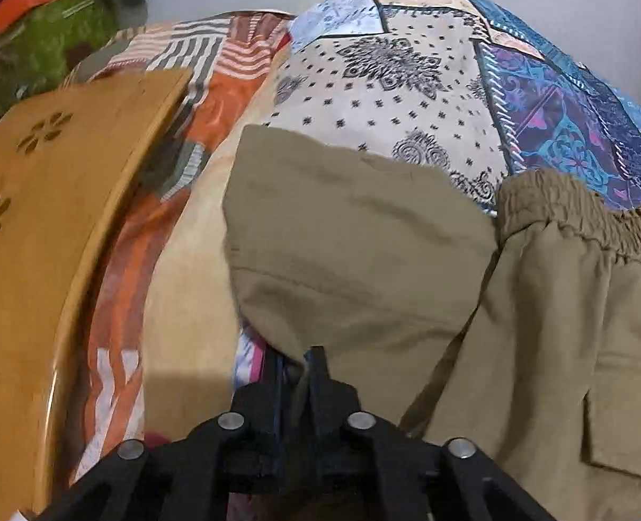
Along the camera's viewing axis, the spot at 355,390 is ninety millimetres out.
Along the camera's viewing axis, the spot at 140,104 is two hundred fifty-nine millimetres out.
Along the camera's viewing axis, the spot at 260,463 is sixty-six millimetres out.
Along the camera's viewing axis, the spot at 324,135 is one hundred ninety-five millimetres out.
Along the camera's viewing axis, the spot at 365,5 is two hundred eighty-one millimetres out.
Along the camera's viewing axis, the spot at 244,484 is sixty-two millimetres out.
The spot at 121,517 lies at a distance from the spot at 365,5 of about four hundred twenty-four millimetres.
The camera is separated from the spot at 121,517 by thirty-seven millimetres.
